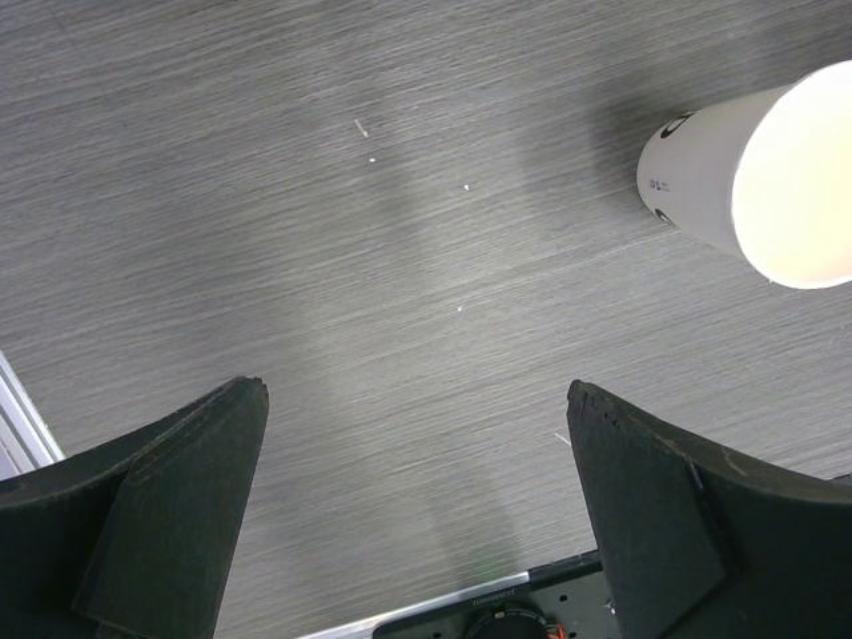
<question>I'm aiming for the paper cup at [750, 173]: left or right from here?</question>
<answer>right</answer>
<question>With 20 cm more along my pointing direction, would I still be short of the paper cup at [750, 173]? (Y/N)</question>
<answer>N</answer>
